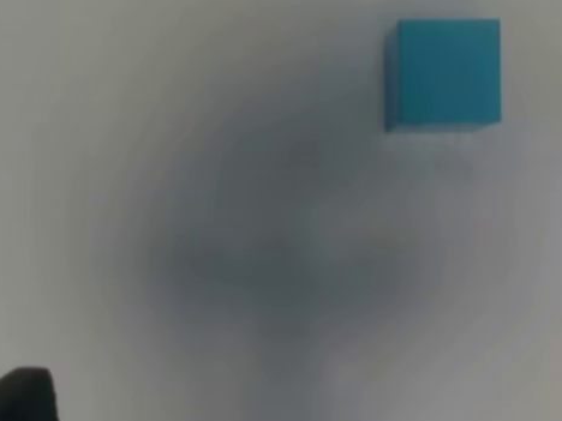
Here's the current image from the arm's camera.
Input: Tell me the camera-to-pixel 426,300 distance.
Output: approximately 0.329 metres
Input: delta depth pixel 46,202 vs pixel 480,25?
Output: approximately 0.045 metres
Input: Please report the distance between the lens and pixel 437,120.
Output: approximately 0.290 metres
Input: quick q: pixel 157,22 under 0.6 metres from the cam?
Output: yes
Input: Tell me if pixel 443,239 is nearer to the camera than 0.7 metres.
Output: yes
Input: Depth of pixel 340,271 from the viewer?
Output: approximately 0.331 metres
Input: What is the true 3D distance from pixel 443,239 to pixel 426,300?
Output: approximately 0.029 metres
